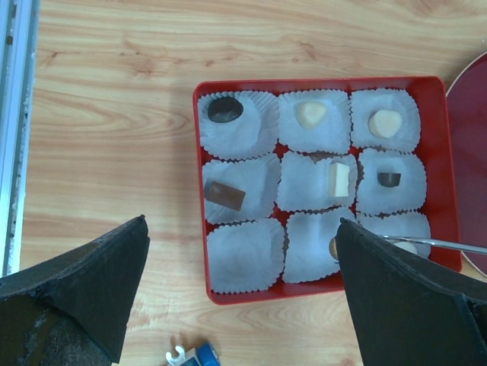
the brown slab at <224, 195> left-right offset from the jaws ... left by 19 millimetres
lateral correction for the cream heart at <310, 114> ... right by 71 millimetres
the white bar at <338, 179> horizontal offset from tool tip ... right by 99 millimetres
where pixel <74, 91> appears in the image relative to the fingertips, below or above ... above
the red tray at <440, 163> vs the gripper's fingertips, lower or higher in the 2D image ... higher
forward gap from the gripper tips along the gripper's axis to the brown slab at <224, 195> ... 123 millimetres
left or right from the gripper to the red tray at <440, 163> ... right
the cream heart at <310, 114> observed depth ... 349 millimetres
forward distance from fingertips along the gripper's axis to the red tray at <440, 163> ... 152 millimetres
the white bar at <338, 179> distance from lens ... 344 millimetres
